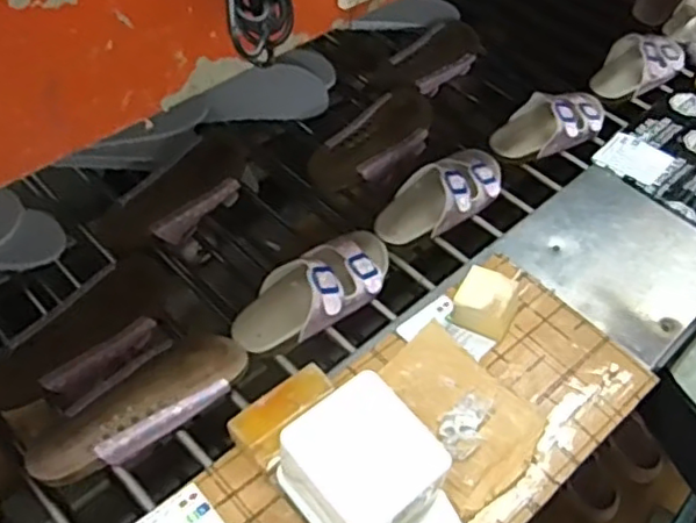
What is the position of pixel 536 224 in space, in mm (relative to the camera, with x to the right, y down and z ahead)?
(241, -47, 882)

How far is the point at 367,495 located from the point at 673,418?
484mm

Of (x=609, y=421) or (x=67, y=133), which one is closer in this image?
(x=67, y=133)

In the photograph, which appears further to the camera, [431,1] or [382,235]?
[431,1]

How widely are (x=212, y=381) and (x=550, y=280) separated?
1.301 ft

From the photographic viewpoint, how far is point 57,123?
0.400 meters

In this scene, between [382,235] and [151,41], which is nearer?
[151,41]

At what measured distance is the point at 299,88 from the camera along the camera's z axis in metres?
1.093

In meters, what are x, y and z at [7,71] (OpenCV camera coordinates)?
(-0.159, -0.090, 0.363)

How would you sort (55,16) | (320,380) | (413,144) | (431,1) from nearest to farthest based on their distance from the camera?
(55,16) < (320,380) < (413,144) < (431,1)

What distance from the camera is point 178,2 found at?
1.322 feet

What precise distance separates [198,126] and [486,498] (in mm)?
671

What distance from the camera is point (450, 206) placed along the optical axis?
89.5cm

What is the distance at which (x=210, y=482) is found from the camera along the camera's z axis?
67.0cm

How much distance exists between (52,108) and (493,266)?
552 mm

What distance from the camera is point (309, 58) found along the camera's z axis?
1.090 m

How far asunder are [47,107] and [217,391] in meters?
0.417

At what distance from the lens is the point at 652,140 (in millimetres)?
978

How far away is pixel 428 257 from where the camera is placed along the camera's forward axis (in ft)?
2.960

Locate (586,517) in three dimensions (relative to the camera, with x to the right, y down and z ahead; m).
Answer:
(0.488, 0.525, 1.390)

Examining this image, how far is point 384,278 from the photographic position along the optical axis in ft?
2.805

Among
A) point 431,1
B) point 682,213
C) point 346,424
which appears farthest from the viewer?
point 431,1

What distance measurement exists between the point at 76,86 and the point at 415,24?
3.029ft
